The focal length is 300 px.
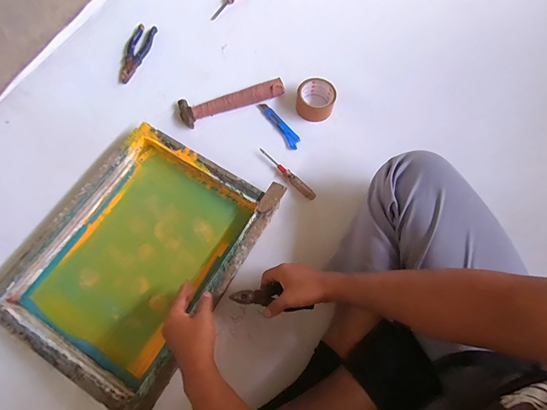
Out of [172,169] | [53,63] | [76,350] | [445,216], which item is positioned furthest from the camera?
[53,63]

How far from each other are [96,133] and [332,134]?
56.9 cm

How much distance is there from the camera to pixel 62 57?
0.775 meters

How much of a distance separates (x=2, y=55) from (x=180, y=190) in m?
0.679

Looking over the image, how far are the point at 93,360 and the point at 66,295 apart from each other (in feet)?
0.432

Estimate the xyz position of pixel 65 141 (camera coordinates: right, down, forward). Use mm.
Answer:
(-491, -150, 709)

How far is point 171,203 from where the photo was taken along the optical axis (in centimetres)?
64.8

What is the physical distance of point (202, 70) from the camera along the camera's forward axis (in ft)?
2.620

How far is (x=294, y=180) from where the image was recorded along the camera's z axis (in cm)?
66.5

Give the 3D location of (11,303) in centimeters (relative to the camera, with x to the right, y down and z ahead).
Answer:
(-47.9, 17.9, 54.7)

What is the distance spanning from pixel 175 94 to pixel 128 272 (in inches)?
17.62

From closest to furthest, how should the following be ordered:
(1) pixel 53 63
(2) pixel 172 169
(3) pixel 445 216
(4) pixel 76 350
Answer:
1. (3) pixel 445 216
2. (4) pixel 76 350
3. (2) pixel 172 169
4. (1) pixel 53 63

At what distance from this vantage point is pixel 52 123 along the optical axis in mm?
716

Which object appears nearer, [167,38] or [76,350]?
[76,350]

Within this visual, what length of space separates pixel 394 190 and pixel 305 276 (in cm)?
20.5

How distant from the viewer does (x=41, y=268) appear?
0.575m

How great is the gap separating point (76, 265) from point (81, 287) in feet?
0.147

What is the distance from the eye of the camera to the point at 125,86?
754mm

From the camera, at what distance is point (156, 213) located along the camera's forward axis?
2.096 ft

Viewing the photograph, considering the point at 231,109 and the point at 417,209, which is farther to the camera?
the point at 231,109

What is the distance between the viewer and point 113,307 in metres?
0.570

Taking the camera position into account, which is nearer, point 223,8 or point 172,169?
point 172,169

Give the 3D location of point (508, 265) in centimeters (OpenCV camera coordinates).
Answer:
(34.9, 8.9, 44.6)
